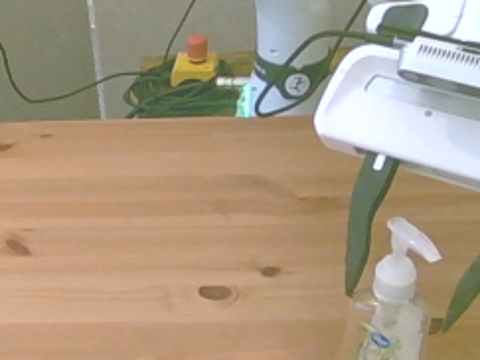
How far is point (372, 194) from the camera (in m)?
0.543
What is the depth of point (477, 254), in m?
0.505
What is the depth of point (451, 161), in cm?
52.1
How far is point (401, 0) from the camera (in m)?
0.603
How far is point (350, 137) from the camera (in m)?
0.555
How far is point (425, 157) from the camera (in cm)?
52.9
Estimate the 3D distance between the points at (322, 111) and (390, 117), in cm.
4.8
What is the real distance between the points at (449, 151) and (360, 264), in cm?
9.7
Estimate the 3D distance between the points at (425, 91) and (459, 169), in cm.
6.1
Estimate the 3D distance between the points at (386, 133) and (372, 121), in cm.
1.4
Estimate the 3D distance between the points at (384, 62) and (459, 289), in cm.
16.7
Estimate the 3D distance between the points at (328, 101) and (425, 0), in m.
0.120
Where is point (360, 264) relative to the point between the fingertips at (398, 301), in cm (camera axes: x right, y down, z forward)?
-2.3, -2.4, 1.1
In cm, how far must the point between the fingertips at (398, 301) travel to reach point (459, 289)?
4.2
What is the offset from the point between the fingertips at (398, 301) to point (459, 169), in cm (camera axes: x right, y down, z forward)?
3.9, -9.0, -0.7
